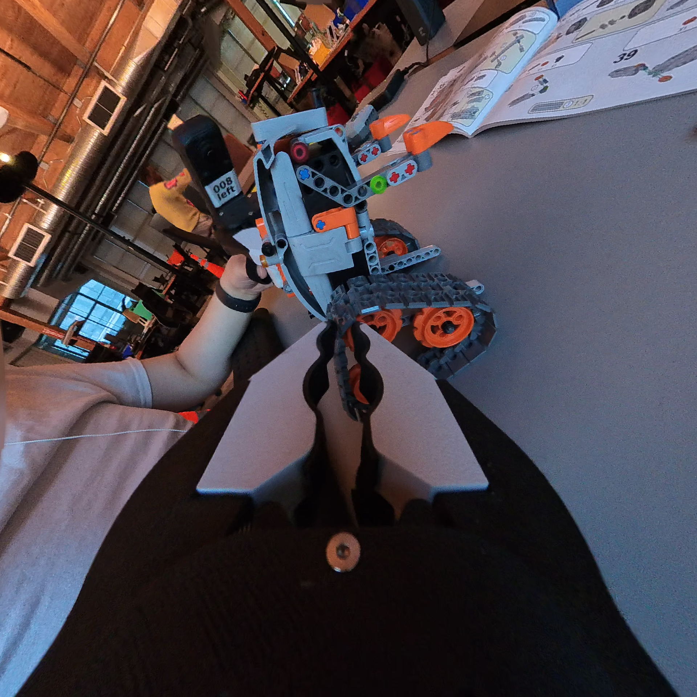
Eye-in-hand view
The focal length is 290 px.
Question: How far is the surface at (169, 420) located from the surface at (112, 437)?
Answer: ~66 mm.

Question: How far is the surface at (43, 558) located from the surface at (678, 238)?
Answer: ~446 mm.

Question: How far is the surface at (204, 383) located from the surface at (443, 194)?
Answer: ~458 mm.

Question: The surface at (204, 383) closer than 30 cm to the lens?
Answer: No.

